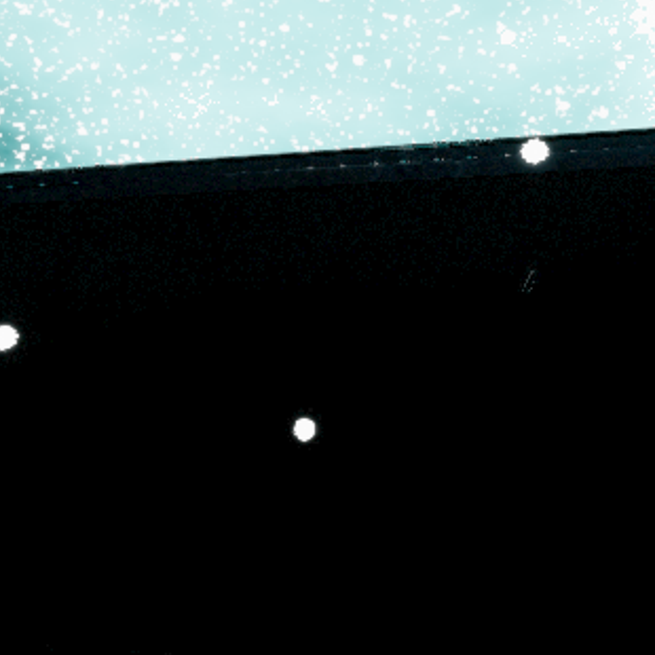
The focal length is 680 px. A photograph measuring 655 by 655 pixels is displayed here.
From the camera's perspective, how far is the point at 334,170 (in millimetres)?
3958

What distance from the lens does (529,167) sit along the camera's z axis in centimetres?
374

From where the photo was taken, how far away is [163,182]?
4.17 metres

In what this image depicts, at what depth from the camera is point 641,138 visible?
12.1 feet

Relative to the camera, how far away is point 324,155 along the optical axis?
403cm
